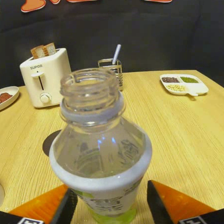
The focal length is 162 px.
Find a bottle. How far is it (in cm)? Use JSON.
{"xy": [100, 151], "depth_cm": 8.8}
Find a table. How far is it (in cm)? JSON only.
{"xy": [212, 145], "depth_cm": 28.9}
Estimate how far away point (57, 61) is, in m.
0.394
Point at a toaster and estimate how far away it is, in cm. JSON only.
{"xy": [44, 77], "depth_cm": 39.5}
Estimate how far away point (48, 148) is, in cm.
31.5
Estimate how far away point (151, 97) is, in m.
0.479
